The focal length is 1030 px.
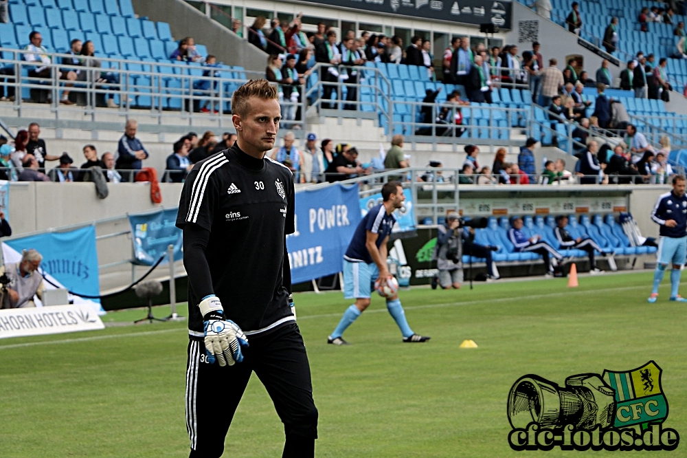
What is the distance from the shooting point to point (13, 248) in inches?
648

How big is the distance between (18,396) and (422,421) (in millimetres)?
4283

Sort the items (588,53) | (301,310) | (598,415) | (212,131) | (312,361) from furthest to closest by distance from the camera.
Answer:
(588,53) → (212,131) → (301,310) → (312,361) → (598,415)

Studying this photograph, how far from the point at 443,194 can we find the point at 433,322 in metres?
10.00

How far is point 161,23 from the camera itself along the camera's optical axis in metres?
28.3

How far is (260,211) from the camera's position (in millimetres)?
5512

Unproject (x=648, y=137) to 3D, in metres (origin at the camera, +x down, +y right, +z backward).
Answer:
(-3.36, 11.26, -38.00)

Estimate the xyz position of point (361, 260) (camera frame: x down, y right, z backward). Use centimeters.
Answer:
(42, 23, -1374)

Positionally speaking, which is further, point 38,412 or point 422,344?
point 422,344

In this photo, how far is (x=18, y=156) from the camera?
19547mm

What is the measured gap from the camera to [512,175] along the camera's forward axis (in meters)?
28.5

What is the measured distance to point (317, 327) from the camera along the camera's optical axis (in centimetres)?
1619

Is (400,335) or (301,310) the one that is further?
(301,310)

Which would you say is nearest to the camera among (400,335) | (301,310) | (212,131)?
(400,335)

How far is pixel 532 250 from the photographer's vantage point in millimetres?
27578

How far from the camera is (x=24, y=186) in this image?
736 inches

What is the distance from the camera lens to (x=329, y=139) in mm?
24781

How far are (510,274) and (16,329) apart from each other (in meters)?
15.1

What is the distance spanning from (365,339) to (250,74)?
15.2m

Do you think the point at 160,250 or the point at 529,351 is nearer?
the point at 529,351

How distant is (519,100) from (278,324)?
31.7 m

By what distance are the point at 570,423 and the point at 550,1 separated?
39.1 meters

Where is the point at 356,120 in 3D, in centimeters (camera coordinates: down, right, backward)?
(-303, 36, -2883)
